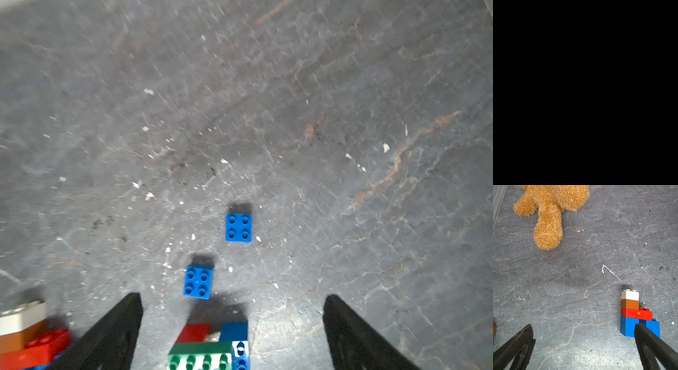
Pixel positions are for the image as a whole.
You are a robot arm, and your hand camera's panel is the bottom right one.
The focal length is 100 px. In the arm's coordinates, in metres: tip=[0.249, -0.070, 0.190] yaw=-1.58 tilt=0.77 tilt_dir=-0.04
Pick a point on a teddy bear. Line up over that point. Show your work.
Teddy bear: pixel (549, 209)
Where the gripper would land: (582, 317)
Gap right in the image ~ -0.090 m
Gap up in the image ~ 0.253 m
Image right, in the arm's axes = (cos(yaw), sin(yaw)) = (cos(-1.58), sin(-1.58)) = (-0.009, -1.000)
Image up, in the arm's axes = (-sin(yaw), cos(yaw)) = (1.000, -0.009)
Move = gap right * image right + gap up * image up = -0.090 * (-0.009, -1.000) + 0.253 * (1.000, -0.009) = (0.254, 0.088) m
New position = tip + move = (0.249, -0.070) + (0.254, 0.088) = (0.503, 0.018) m
Length of the move = sqrt(0.254**2 + 0.088**2) = 0.269 m
Lined up before moving (within 0.02 m)? 0.269 >= 0.02, so no
